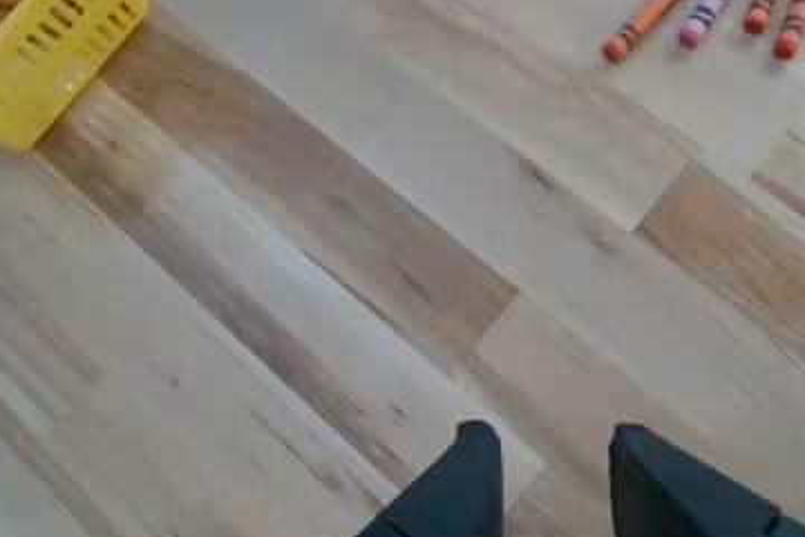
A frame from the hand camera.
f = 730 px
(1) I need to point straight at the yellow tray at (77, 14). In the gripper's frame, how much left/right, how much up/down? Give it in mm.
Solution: 187 mm left / 73 mm up
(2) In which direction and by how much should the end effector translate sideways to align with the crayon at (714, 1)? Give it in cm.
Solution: 7.5 cm right
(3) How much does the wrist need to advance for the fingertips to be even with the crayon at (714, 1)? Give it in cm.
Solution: 21.9 cm
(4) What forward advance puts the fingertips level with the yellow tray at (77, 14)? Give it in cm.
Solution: 23.1 cm
